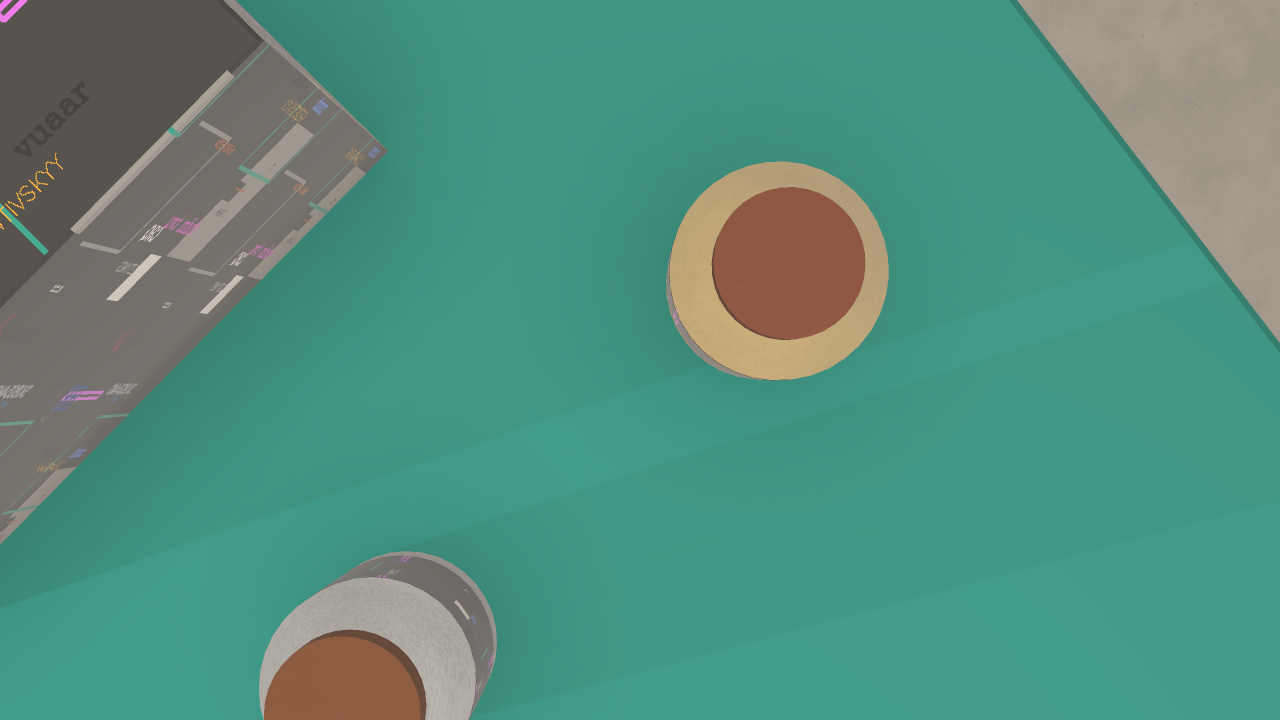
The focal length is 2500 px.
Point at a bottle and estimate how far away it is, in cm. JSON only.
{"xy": [777, 272], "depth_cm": 49.3}
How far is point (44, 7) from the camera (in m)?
0.41
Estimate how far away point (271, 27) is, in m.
0.61
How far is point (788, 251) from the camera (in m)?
0.49
